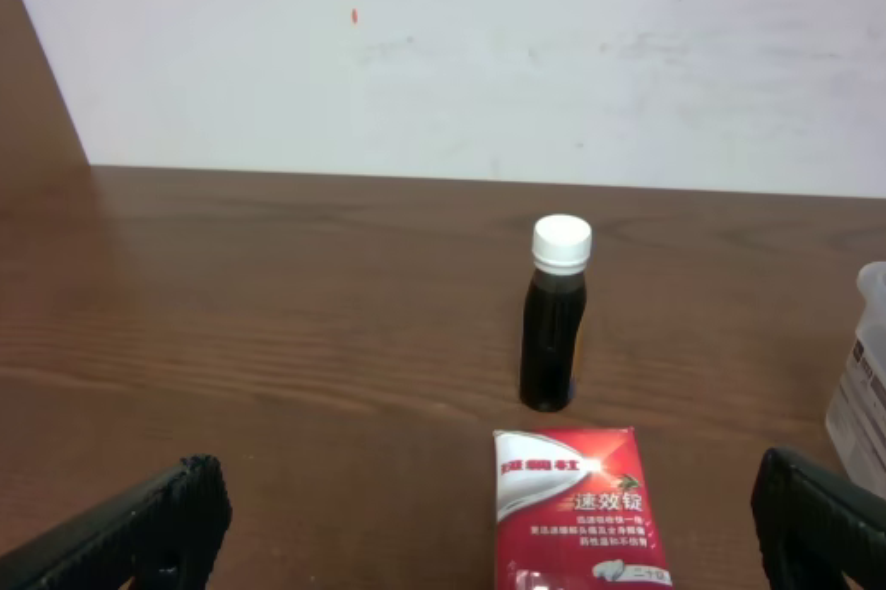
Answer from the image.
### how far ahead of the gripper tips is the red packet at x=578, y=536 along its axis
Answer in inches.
3.4 in

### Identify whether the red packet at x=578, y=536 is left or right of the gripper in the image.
right

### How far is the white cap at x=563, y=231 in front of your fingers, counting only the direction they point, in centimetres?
19.3 cm

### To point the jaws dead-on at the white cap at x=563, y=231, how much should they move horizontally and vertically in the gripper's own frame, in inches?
right 1.7 in / down 1.1 in

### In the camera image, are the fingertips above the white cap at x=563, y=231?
no

